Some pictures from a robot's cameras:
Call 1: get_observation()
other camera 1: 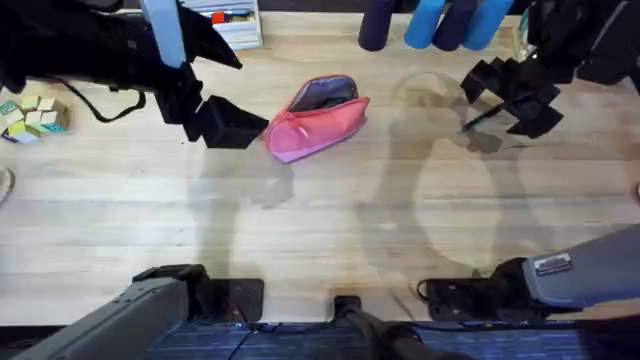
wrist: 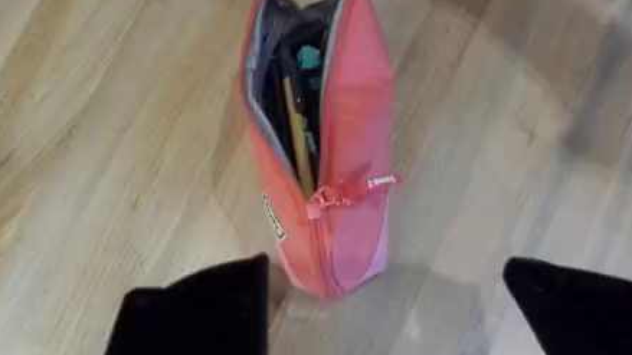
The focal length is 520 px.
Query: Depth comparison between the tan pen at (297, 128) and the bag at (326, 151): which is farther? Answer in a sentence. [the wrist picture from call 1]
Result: Of the tan pen at (297, 128) and the bag at (326, 151), the one farther from the camera is the tan pen.
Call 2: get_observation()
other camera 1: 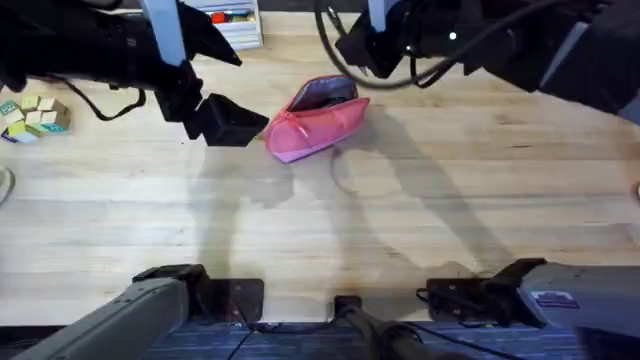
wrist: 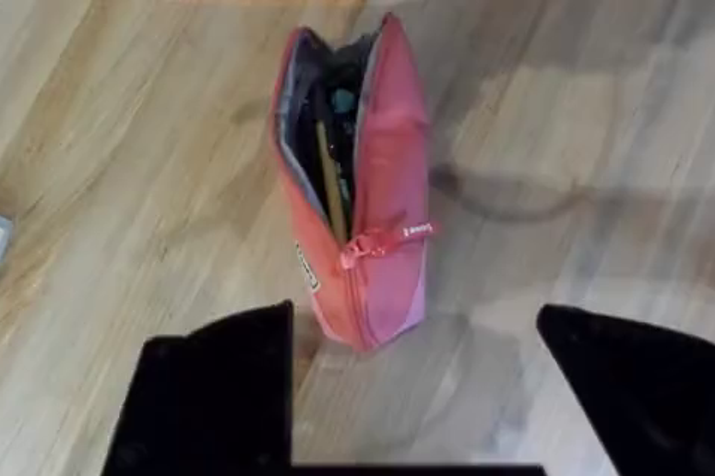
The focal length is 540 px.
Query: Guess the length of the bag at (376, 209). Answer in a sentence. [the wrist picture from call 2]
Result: At full length, the bag at (376, 209) measures close to 8.8 inches.
